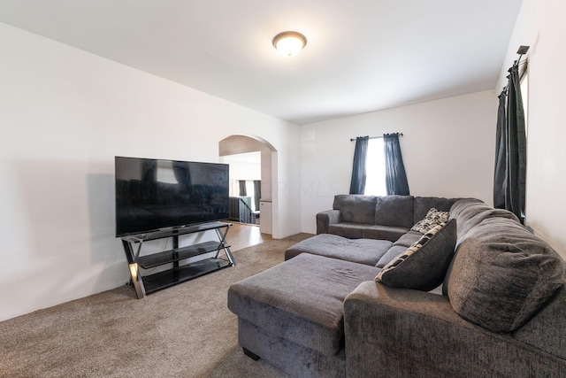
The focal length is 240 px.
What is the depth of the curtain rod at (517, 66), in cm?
177.1
